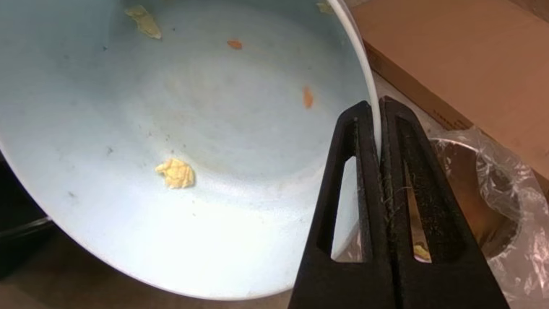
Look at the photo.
the trash bin at [489, 197] z distance from camera	58.1 centimeters
the spot at pixel [444, 89] camera range	102.1 centimeters
further back: the spot at pixel [386, 81] or the spot at pixel [533, 218]	The spot at pixel [386, 81]
farther-by the spot at pixel [446, 86] vs the spot at pixel [256, 112]	82.4 centimeters
the spot at pixel [510, 35] depth value	111.7 centimeters
depth at the spot at pixel [503, 53]	108.0 centimeters
Euclidean distance the spot at pixel [444, 89] to the trash bin at [489, 197]	49.8 centimeters
